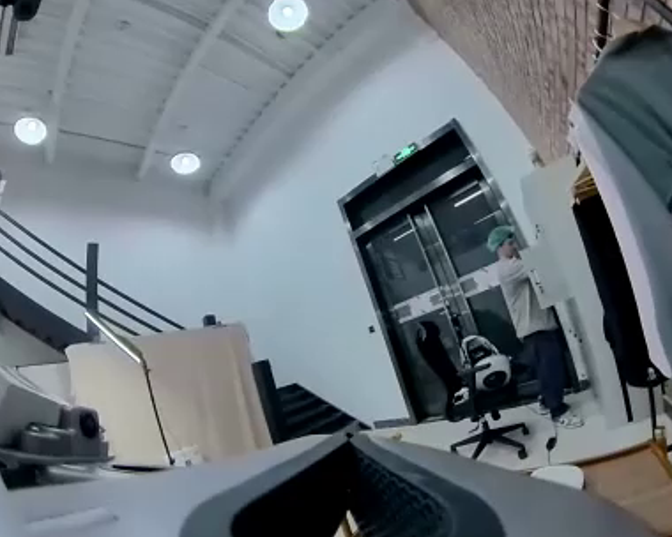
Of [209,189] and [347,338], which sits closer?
[347,338]

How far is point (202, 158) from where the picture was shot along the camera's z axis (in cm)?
507.8

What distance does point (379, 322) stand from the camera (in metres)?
3.353

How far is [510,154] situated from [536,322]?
1.845 metres

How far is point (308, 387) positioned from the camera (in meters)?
3.983

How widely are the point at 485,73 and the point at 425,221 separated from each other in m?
1.846

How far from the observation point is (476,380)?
1582mm

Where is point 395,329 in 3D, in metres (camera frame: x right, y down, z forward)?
(0.771, 0.791, 3.369)

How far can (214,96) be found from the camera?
13.297 ft

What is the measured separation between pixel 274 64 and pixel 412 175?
3.055 meters

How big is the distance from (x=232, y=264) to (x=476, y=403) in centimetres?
479.6

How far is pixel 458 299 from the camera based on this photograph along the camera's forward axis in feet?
9.554

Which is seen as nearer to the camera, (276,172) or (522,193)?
(522,193)

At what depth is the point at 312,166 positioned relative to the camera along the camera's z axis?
4188mm

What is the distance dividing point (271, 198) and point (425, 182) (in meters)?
2.692

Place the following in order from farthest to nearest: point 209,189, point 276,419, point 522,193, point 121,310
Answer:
point 209,189 > point 121,310 > point 276,419 > point 522,193

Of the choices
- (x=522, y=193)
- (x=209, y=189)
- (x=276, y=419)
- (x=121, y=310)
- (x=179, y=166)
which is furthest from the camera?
(x=209, y=189)

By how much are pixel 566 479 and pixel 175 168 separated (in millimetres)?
5476

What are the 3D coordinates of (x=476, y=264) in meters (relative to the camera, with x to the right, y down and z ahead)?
(1.600, -0.077, 2.831)

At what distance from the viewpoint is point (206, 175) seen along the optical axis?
551.1cm

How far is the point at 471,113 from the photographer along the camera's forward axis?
2.790 meters

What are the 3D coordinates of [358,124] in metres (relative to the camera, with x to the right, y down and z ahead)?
(0.298, -2.118, 3.736)
